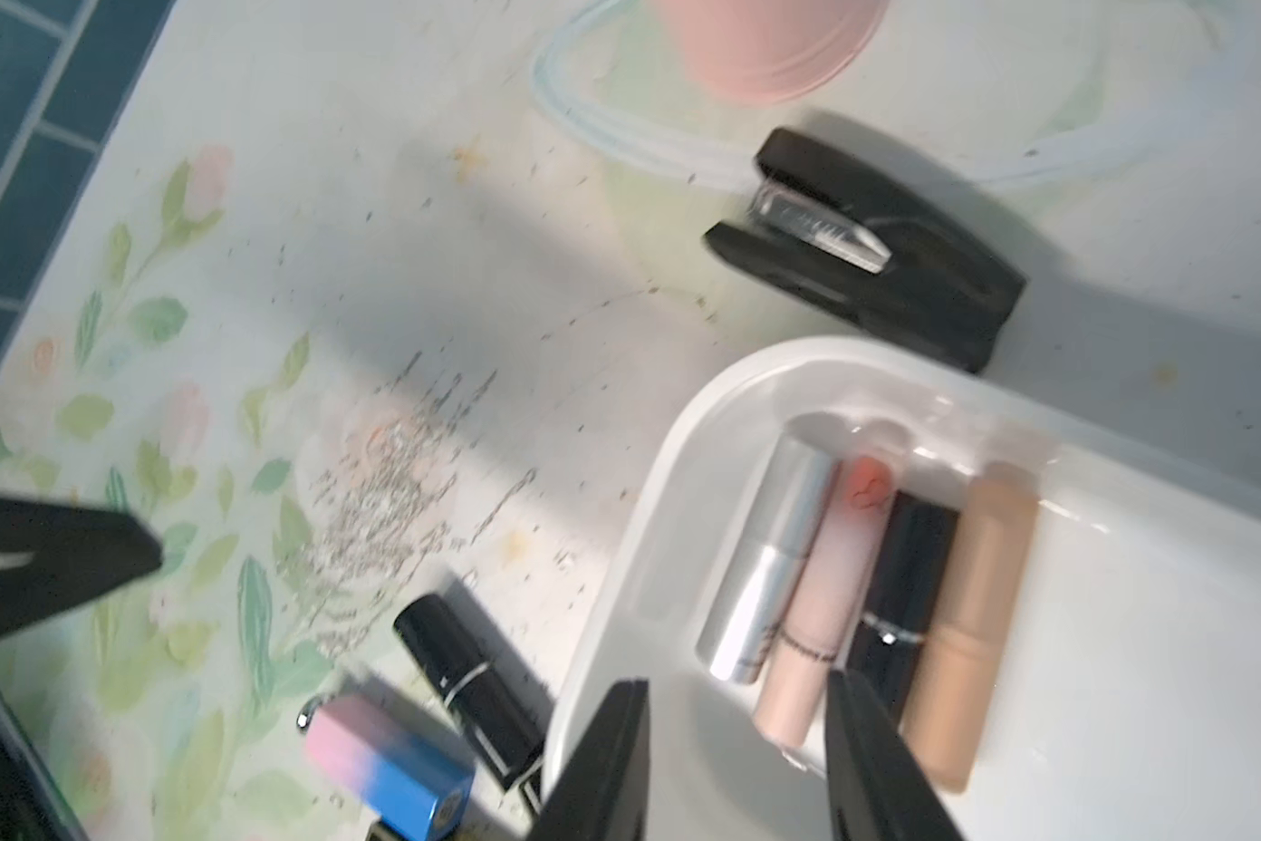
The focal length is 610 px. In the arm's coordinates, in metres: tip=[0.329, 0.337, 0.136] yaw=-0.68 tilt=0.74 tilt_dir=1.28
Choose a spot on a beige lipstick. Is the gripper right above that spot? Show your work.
Beige lipstick: pixel (995, 528)
Going straight down, the gripper lands at: (836, 597)
Error right in the image ≈ 0.048 m
Error up in the image ≈ 0.021 m
Image right, in the arm's axes = (cos(yaw), sin(yaw)) = (cos(-0.68), sin(-0.68)) = (0.778, -0.629)
Image up, in the arm's axes = (-sin(yaw), cos(yaw)) = (0.629, 0.778)
Move = error right × image right + error up × image up = 0.048 × (0.778, -0.629) + 0.021 × (0.629, 0.778) = (0.051, -0.014) m
Target = tip + move = (0.329, 0.337) + (0.051, -0.014) = (0.380, 0.323) m
Distance to move = √(0.051² + (-0.014)²) = 0.053 m
Lined up (within 0.02 m)? 0.053 ≥ 0.02, so no
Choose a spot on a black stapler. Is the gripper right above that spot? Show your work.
Black stapler: pixel (837, 237)
Going straight down, the gripper lands at: (836, 597)
Error right in the image ≈ 0.005 m
Error up in the image ≈ 0.108 m
Image right, in the arm's axes = (cos(yaw), sin(yaw)) = (cos(-0.68), sin(-0.68)) = (0.778, -0.629)
Image up, in the arm's axes = (-sin(yaw), cos(yaw)) = (0.629, 0.778)
Move = error right × image right + error up × image up = 0.005 × (0.778, -0.629) + 0.108 × (0.629, 0.778) = (0.072, 0.081) m
Target = tip + move = (0.329, 0.337) + (0.072, 0.081) = (0.401, 0.418) m
Distance to move = √(0.072² + 0.081²) = 0.108 m
Lined up (within 0.02 m)? 0.108 ≥ 0.02, so no
